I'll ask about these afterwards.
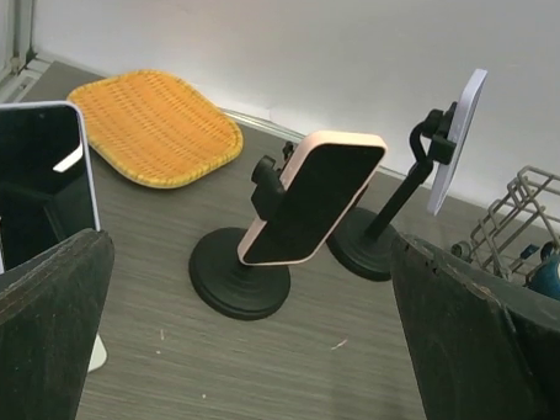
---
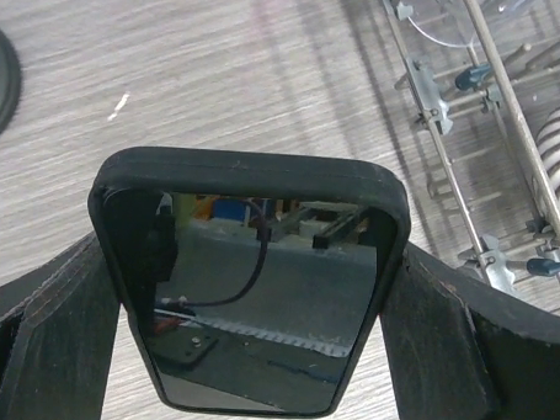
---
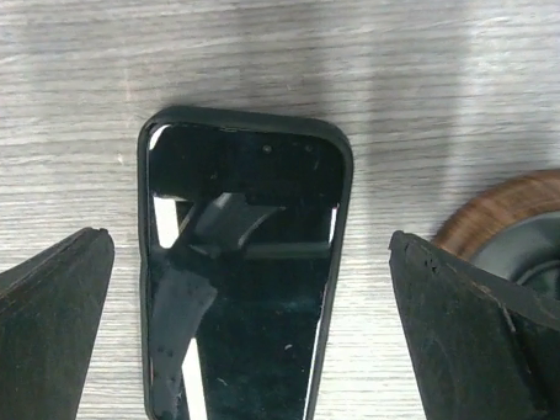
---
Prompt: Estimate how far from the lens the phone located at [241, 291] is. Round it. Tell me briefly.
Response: Estimated at 19 centimetres.

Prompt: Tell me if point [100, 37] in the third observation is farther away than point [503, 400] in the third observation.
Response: Yes.

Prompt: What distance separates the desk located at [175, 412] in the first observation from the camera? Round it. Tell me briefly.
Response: 40 centimetres from the camera.

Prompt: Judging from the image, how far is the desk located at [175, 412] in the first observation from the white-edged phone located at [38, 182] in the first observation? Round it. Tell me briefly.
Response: Approximately 22 centimetres.

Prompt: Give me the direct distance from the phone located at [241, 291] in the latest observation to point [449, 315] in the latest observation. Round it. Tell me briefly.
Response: Straight line: 10 centimetres.

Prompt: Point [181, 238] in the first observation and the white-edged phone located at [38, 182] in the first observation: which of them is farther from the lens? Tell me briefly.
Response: I'd go with point [181, 238] in the first observation.

